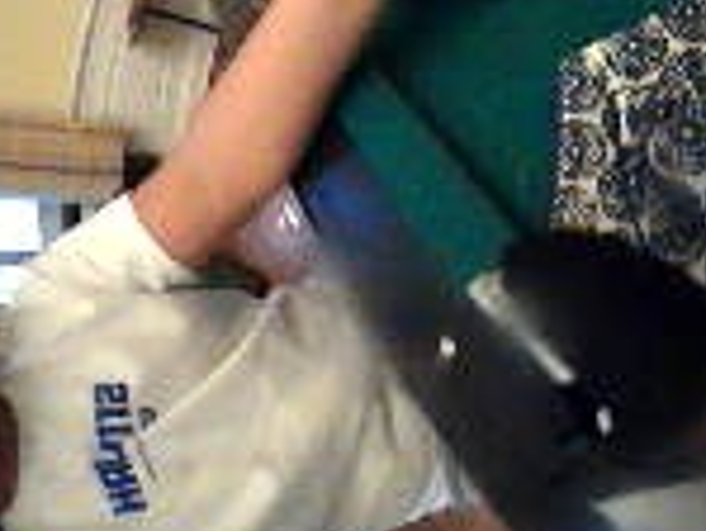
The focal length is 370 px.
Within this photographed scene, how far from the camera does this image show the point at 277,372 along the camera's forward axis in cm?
41.0

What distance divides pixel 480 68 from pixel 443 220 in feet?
0.39

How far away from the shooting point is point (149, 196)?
35.6 cm

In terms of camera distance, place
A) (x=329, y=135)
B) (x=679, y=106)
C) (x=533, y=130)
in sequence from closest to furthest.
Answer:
1. (x=679, y=106)
2. (x=533, y=130)
3. (x=329, y=135)

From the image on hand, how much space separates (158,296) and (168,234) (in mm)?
84

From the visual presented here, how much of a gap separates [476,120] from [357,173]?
105 mm

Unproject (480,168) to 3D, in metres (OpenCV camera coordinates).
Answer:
(0.092, -0.068, 0.249)

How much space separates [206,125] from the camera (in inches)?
11.35

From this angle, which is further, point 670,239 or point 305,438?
point 305,438

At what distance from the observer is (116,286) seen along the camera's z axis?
1.264 feet

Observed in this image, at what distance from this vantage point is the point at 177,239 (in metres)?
0.36

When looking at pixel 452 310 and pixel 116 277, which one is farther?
pixel 116 277

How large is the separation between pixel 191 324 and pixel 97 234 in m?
0.14

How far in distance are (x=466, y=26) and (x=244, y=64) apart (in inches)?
6.91

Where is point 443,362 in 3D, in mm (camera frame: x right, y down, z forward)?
(61, 71, 259)

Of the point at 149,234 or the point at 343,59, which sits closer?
the point at 343,59

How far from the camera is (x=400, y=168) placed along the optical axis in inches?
9.94

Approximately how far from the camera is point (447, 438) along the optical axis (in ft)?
0.89

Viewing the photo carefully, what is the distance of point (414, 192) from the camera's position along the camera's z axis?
0.25 meters

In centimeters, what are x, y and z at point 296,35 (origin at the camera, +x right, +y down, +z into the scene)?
(-4.4, -14.9, 21.3)

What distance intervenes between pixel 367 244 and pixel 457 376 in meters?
0.12

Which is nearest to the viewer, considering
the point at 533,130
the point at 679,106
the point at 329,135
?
the point at 679,106

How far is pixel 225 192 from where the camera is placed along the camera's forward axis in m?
0.32
